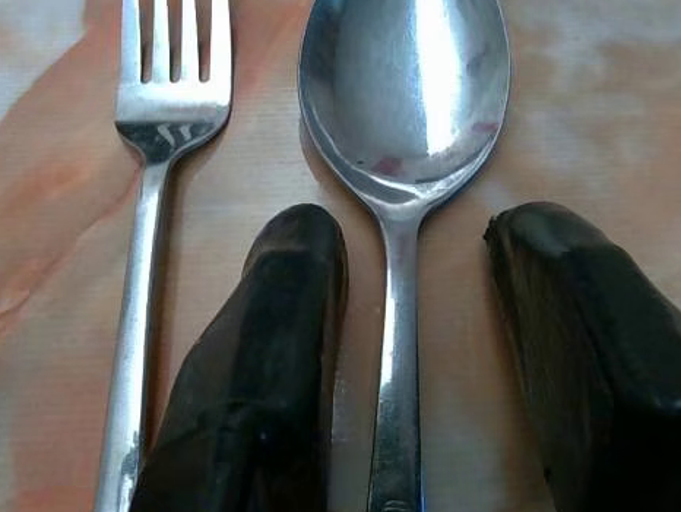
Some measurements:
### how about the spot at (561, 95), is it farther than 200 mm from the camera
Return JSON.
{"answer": false}

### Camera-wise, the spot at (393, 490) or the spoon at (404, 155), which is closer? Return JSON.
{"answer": "spot at (393, 490)"}

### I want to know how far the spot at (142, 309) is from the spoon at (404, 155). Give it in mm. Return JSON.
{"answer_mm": 55}

